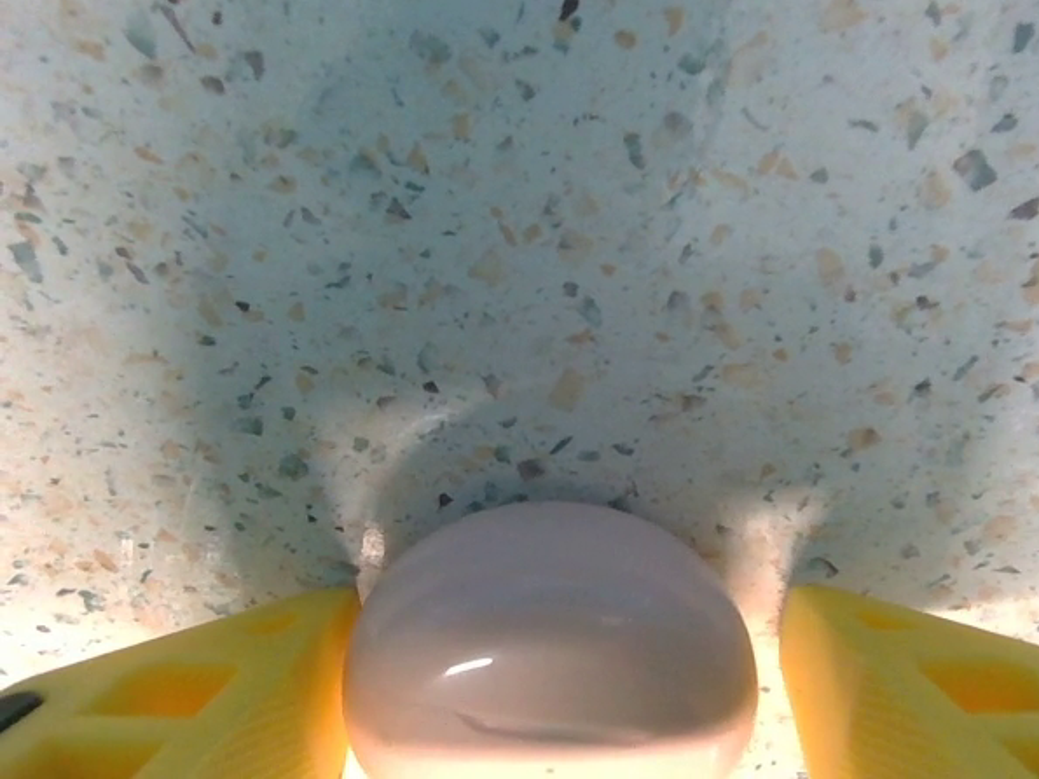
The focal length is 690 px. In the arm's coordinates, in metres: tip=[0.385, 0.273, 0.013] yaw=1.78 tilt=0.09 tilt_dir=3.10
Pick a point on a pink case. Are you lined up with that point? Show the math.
Pink case: at (550, 641)
Going straight down, the gripper lands at: (571, 620)
Offset right in the picture ~ -0.003 m
Offset up in the picture ~ 0.012 m (measured in the arm's xy plane; from this camera angle, the point appears below the landing spot)
Picture right, in the arm's axes = (cos(yaw), sin(yaw)) = (cos(1.78), sin(1.78)) = (-0.208, 0.978)
Picture up, in the arm's axes = (-sin(yaw), cos(yaw)) = (-0.978, -0.208)
Move = offset right * picture right + offset up * picture up = -0.003 * (-0.208, 0.978) + 0.012 * (-0.978, -0.208) = (-0.011, -0.005) m
Goal = tip + move = (0.385, 0.273) + (-0.011, -0.005) = (0.374, 0.268) m
Distance to move = sqrt((-0.011)**2 + (-0.005)**2) = 0.012 m
Lined up (within 0.02 m)? 0.012 < 0.02, so yes
